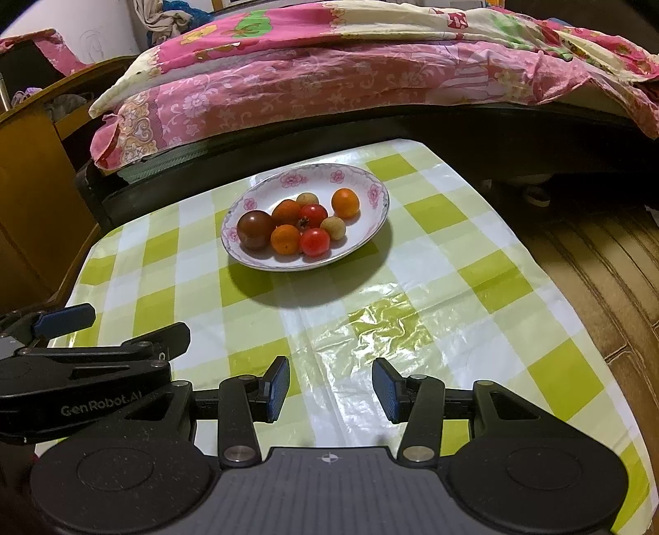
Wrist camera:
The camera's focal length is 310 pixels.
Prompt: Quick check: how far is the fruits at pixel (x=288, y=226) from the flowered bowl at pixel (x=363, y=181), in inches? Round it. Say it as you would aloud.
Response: four inches

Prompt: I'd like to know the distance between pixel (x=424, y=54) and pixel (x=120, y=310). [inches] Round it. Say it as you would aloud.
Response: twenty-two inches

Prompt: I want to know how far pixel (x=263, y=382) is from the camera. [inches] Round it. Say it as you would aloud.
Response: four inches

